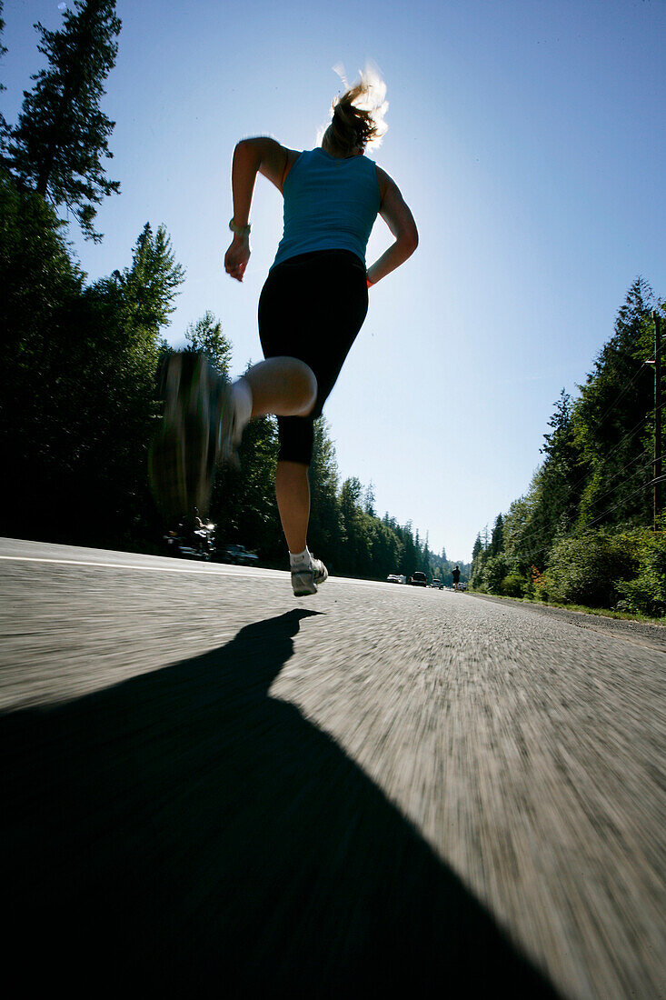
Quick one: depth of the motion-blurred running shoe at pixel <190, 435>? Answer in m. Answer in a sentence.
Along the camera's viewing axis, the motion-blurred running shoe at pixel <190, 435> is 1.09 m out.

The point at <332, 275> nearer to the lens than the point at <197, 397>?
No.

Find the depth of the black capri legging at pixel <311, 328>. Answer in m. Answer in a sentence.
The distance from the camera to the black capri legging at pixel <311, 328> is 1.46 m.

